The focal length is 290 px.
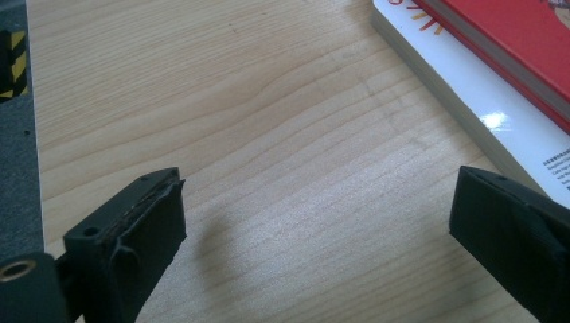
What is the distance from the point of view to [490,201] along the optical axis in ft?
0.238

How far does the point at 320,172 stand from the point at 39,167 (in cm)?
12.6

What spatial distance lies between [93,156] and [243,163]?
70 mm

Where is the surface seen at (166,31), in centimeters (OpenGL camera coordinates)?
(-6.5, 7.1, -15.8)

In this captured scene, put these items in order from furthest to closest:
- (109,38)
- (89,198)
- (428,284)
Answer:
(109,38)
(89,198)
(428,284)

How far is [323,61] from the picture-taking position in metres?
0.140

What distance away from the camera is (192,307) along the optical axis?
0.336 ft

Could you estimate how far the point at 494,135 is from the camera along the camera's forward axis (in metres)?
0.105

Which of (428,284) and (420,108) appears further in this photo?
(420,108)

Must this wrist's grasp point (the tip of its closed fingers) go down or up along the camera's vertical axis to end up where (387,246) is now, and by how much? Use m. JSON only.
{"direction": "down", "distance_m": 0.023}

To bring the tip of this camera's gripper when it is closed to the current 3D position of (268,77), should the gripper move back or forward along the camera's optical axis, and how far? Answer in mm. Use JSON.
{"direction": "forward", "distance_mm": 25}

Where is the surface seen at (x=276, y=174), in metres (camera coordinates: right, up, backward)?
(-0.004, -0.005, -0.119)

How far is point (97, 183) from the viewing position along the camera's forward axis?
125 mm

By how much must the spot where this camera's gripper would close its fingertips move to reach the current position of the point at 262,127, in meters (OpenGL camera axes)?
(-0.019, 0.023, -0.015)

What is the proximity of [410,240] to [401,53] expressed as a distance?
3.31 inches

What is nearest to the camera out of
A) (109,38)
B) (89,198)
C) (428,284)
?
(428,284)

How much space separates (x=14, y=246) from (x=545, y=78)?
1133 mm

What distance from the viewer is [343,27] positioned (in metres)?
0.147

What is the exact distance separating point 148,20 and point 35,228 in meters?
0.952

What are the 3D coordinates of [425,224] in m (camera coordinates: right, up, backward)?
(0.051, -0.023, -0.105)

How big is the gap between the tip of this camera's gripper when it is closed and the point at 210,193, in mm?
41

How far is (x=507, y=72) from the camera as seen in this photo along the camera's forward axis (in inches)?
4.34

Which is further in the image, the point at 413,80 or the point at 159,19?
the point at 159,19

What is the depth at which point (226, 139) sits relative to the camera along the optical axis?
128 millimetres

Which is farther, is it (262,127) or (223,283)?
(262,127)

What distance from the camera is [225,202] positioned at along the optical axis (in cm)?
11.6

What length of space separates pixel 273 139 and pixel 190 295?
68mm
